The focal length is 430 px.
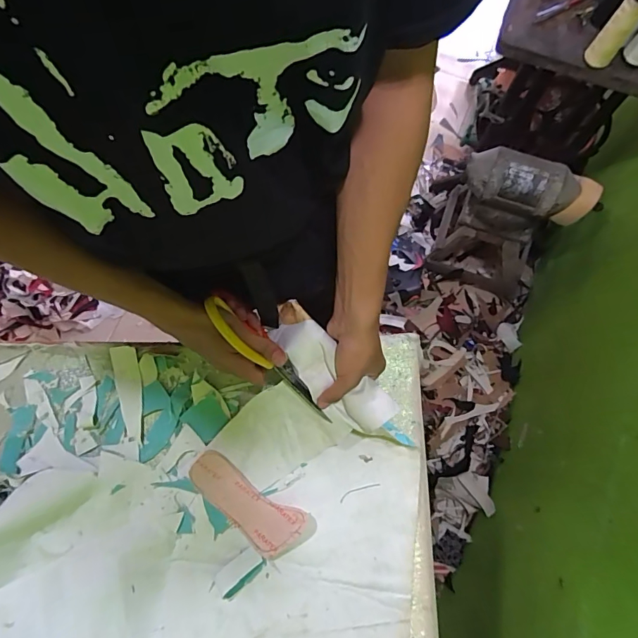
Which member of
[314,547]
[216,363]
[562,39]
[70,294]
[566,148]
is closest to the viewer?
[216,363]

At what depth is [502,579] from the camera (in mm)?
905

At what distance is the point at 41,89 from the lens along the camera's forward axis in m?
0.214

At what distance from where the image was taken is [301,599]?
1.718 ft

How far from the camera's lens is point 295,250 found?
18.10 inches

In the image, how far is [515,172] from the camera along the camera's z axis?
0.973 m

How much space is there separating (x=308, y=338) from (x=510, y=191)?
728mm

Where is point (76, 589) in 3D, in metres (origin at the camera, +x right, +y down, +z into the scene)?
(-0.289, 0.323, 0.513)

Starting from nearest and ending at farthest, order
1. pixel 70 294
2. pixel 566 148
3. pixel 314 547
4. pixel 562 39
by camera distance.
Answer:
1. pixel 314 547
2. pixel 562 39
3. pixel 566 148
4. pixel 70 294

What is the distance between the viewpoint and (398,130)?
375 millimetres

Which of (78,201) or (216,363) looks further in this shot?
(216,363)

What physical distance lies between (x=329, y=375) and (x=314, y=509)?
0.181 m

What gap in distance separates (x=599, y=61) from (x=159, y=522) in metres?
1.026

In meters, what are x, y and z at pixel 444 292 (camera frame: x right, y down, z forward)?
(0.424, -0.089, 1.453)

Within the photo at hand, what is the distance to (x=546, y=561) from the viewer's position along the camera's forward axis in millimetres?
785

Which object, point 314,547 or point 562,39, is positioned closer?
point 314,547

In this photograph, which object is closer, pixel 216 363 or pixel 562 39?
pixel 216 363

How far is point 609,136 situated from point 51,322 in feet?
5.804

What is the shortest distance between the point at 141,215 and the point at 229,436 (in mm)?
341

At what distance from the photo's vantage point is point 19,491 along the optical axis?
538 mm

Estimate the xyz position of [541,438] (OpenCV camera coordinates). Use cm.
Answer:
(51.4, 27.6, 99.6)

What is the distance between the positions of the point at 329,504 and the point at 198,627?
208 mm

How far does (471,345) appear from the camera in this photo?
1354mm
